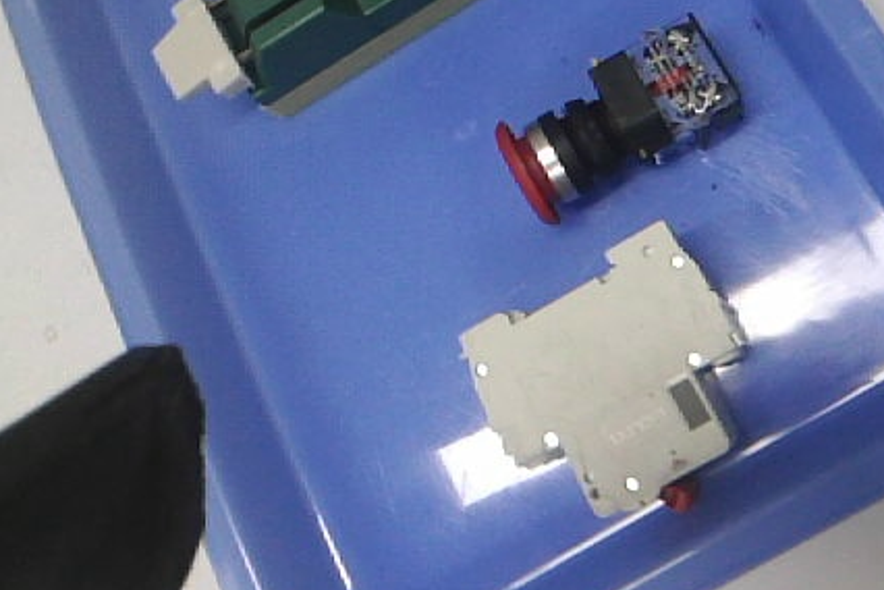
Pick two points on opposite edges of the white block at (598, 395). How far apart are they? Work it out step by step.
True size ≈ 7.7 cm
Endpoints: (505, 449), (735, 317)
Size in pixels = √((735 - 505)² + (449 - 317)²) = 265 px
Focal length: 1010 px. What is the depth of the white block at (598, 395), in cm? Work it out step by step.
Depth = focal length × true size / size in pixels = 1010 × 7.7 / 265 = 29.3 cm
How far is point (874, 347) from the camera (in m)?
0.312
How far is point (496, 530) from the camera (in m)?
0.327
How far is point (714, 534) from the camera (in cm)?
28.7
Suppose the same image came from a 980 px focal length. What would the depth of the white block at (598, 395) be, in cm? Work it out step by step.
Depth = focal length × true size / size in pixels = 980 × 7.7 / 265 = 28.5 cm
